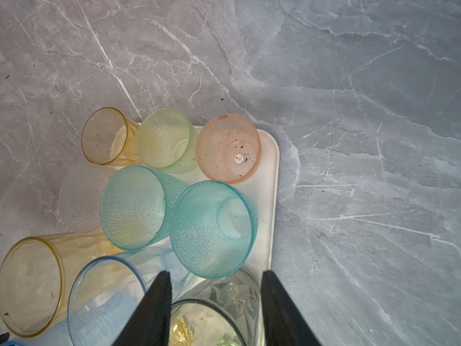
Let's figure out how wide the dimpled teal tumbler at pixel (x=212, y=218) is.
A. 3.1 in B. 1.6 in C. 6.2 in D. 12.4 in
A.

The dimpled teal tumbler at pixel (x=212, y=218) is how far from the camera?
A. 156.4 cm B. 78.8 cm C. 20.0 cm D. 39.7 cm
C.

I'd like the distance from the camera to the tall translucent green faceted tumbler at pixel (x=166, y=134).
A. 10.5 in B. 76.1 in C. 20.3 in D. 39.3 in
A.

